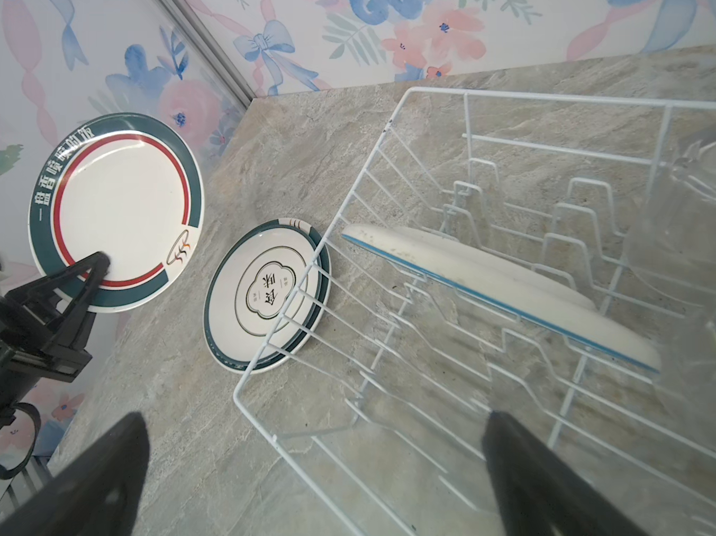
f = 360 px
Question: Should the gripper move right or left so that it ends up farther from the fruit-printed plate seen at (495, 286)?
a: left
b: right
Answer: a

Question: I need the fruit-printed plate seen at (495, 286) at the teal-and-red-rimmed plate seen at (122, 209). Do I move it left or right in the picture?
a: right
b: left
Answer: b

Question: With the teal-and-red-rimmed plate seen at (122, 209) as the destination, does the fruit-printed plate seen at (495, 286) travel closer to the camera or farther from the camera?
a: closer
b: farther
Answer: b

